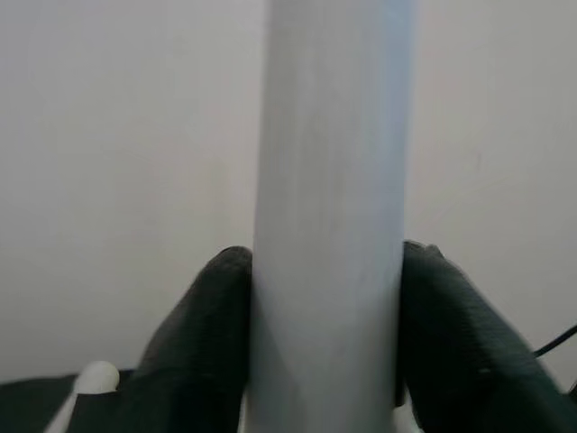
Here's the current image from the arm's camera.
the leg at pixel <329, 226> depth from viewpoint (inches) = 2.8
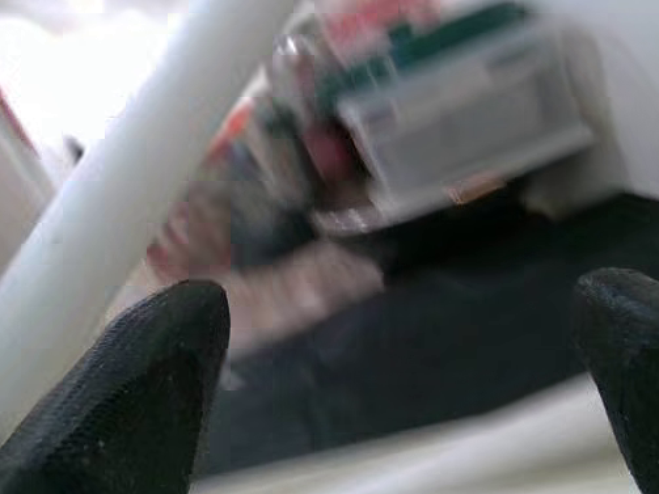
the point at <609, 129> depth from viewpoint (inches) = 22.9
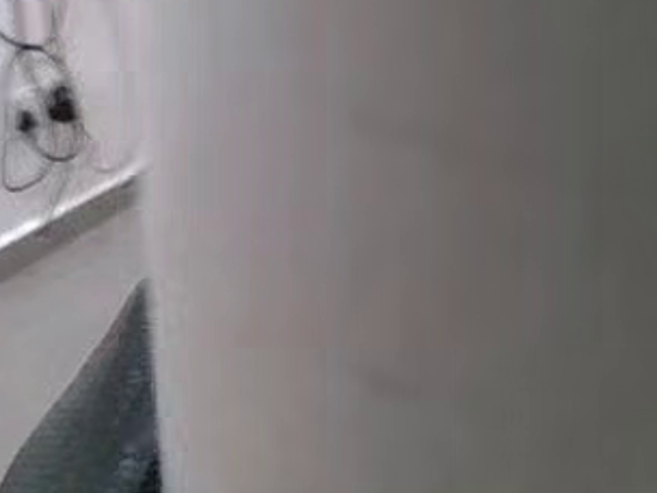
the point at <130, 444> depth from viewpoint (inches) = 2.6
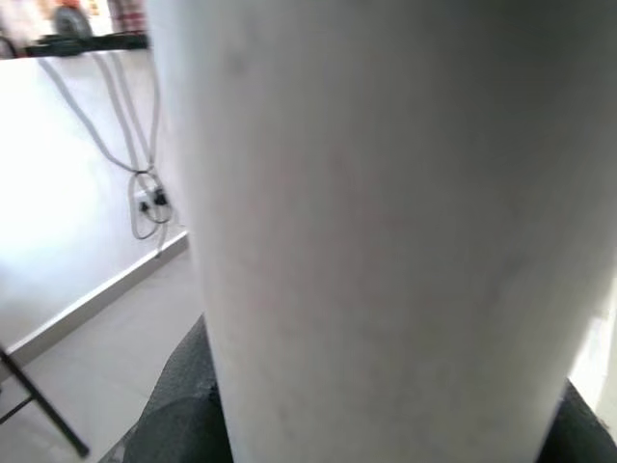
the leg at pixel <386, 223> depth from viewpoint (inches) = 1.9
